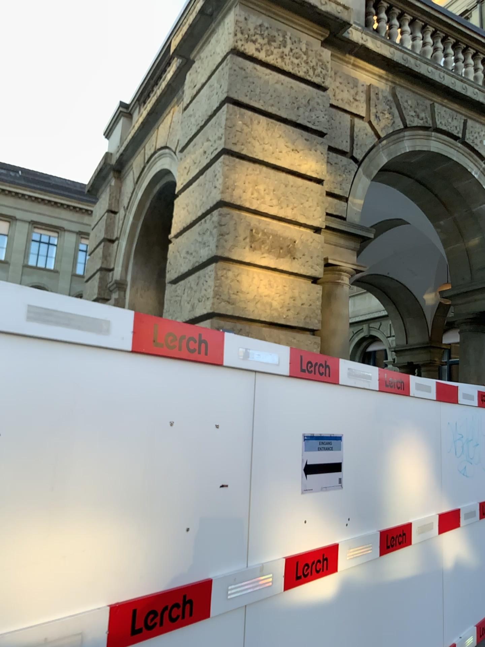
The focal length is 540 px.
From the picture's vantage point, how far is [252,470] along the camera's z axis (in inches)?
96.5

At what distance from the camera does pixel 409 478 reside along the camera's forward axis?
370 centimetres

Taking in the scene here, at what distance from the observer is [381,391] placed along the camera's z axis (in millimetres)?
3488

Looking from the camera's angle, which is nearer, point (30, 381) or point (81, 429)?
point (30, 381)

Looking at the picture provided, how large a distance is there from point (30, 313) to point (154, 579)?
106 centimetres

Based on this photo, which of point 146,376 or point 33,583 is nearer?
point 33,583

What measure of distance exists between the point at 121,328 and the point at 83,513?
0.63 m

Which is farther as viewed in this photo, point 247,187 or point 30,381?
point 247,187

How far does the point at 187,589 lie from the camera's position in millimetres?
2068

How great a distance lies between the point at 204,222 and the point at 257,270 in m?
0.67

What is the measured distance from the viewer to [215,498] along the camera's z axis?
2250mm

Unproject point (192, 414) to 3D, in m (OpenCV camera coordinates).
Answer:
(-0.20, 0.39, 2.19)

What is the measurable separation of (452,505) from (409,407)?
3.68ft

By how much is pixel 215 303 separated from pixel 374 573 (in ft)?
7.95

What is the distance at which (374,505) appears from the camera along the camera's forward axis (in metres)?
3.30

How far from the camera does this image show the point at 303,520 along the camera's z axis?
271 cm

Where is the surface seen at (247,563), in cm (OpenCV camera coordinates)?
(3, 108, 237)

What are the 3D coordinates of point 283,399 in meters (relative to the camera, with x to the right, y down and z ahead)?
(0.20, 0.41, 2.66)

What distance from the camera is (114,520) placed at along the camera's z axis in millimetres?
1854

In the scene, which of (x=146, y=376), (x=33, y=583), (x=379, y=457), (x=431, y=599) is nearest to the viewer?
(x=33, y=583)

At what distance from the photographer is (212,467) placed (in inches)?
88.7

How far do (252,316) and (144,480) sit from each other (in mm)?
2913

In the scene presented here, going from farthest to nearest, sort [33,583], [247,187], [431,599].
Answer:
1. [247,187]
2. [431,599]
3. [33,583]
